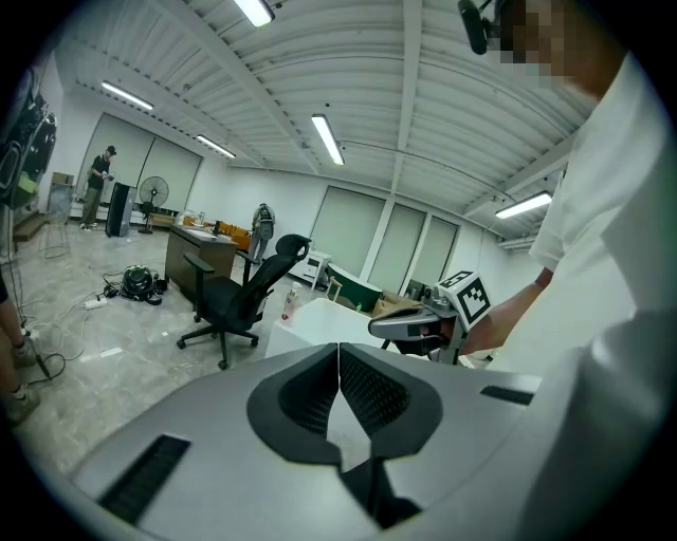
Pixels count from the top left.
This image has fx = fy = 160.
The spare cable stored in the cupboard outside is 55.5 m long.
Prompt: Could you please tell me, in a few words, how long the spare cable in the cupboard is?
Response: 55.5 m long

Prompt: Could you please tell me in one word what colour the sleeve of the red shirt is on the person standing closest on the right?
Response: White

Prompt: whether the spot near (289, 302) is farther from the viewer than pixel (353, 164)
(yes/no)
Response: no

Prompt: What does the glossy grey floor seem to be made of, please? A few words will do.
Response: Polished stone or tile

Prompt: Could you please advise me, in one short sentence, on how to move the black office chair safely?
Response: Hold it firmly by the backrest and roll it slowly, keeping its wheels clear of the cables on the floor.

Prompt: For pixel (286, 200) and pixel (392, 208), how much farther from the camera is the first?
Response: around 0.54 metres

